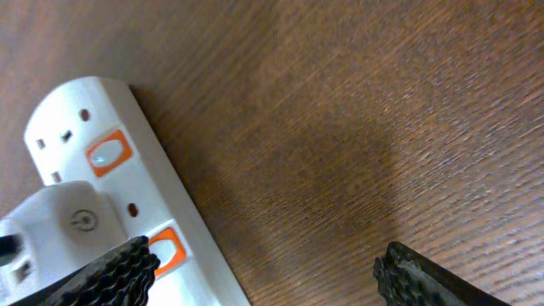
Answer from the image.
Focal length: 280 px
(1) How much space is there between your fingertips and the white plug block at (x=91, y=141), in centimetres? Tell me briefly.
Solution: About 10.5 cm from the white plug block at (x=91, y=141).
